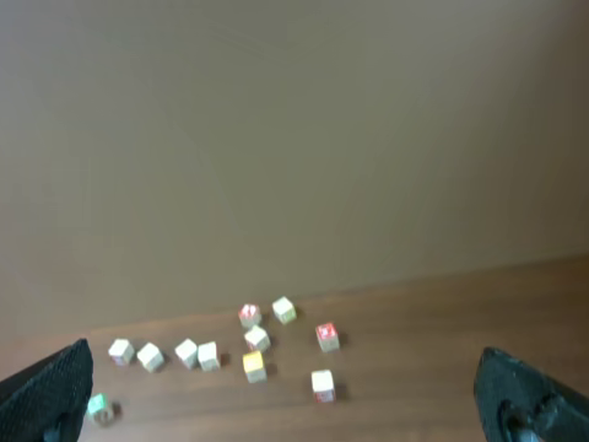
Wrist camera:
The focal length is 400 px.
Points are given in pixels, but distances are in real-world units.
dist pixel column 182, row 55 to pixel column 300, row 260? Answer in a sentence. Pixel column 182, row 55 and pixel column 300, row 260 are 39.8 cm apart.
What's the z-distance of pixel column 388, row 41 from the camera? Answer in a sentence. Relative to the camera, pixel column 388, row 41 sits at a depth of 54.2 cm.
Distance from camera to pixel column 300, row 260: does it exceed 30 cm? Yes
